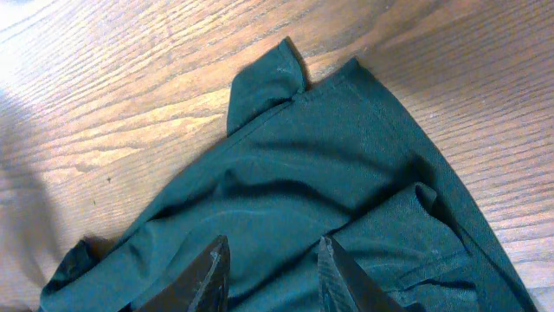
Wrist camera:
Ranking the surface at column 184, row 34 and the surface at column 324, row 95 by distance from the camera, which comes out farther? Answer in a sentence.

My answer is the surface at column 184, row 34.

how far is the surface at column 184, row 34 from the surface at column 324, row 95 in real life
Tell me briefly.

Approximately 14.5 centimeters.

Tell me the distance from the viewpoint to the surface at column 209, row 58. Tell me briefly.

Approximately 25.2 centimeters.

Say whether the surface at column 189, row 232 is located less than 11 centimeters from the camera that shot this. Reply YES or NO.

NO

